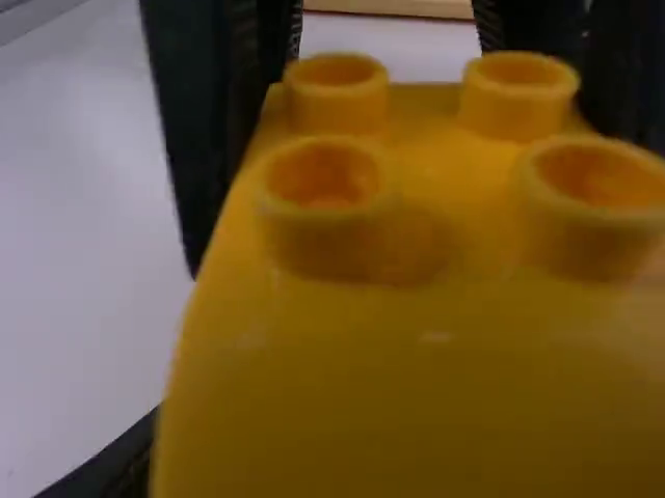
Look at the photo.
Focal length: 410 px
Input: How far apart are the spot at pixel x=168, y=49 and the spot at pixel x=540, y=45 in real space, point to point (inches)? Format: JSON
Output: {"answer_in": 2.2}
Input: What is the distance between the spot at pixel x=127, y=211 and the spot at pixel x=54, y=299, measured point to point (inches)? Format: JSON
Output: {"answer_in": 1.8}
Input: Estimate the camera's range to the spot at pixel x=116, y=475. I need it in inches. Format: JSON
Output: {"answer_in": 2.2}
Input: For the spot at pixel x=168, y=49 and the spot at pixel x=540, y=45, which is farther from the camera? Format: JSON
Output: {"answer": "spot at pixel x=540, y=45"}
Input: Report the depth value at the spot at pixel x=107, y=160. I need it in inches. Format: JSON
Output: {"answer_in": 7.2}
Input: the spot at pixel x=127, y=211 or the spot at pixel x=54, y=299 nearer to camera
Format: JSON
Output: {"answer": "spot at pixel x=54, y=299"}
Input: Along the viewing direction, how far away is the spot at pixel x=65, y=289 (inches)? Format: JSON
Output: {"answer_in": 5.2}
